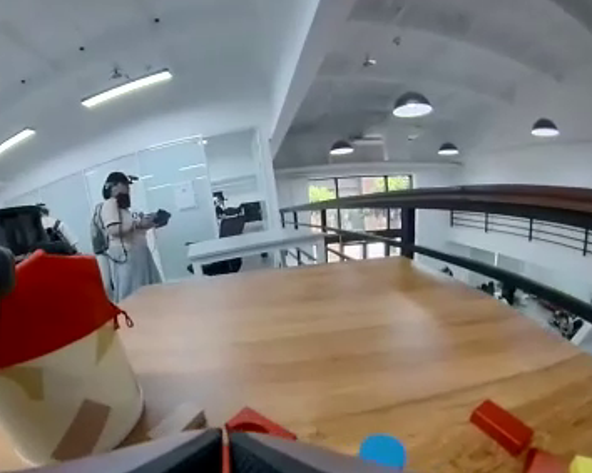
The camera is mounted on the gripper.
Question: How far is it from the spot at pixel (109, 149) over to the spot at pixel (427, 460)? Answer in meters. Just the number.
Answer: 4.99

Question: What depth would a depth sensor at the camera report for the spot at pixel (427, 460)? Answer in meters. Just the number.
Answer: 0.16

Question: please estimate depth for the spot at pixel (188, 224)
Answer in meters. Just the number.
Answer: 4.04

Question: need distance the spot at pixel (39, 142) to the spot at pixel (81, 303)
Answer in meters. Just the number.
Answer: 5.59

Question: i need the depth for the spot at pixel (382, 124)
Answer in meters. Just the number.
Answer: 5.90

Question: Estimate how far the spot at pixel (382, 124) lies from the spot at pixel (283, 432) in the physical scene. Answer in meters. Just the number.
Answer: 6.64

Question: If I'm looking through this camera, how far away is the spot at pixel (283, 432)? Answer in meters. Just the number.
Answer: 0.17

